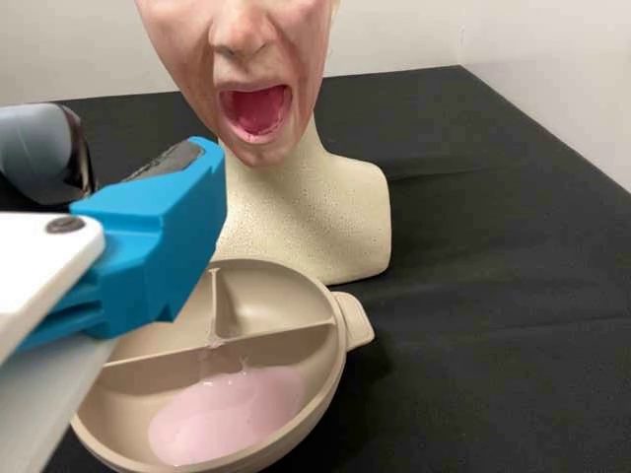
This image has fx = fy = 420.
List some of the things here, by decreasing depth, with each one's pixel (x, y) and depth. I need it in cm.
beige divided bowl: [269, 313], 33.8 cm
pink yogurt: [220, 415], 27.8 cm
mannequin head: [251, 71], 24.1 cm

